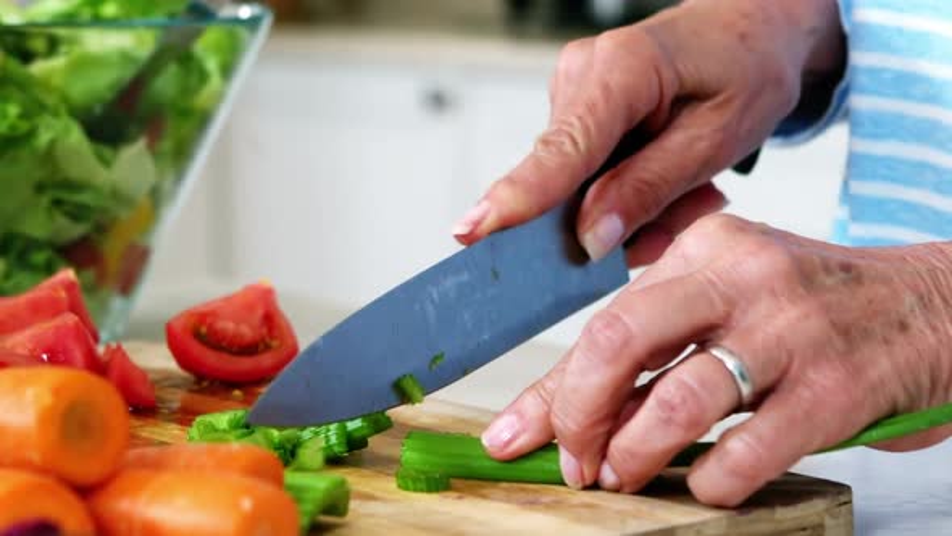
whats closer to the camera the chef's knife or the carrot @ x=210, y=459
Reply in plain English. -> It looks like the carrot is nearer.
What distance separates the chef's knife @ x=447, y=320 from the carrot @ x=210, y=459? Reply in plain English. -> My estimate is 0.2 m.
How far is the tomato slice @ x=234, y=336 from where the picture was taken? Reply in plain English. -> Roughly 1.4 m.
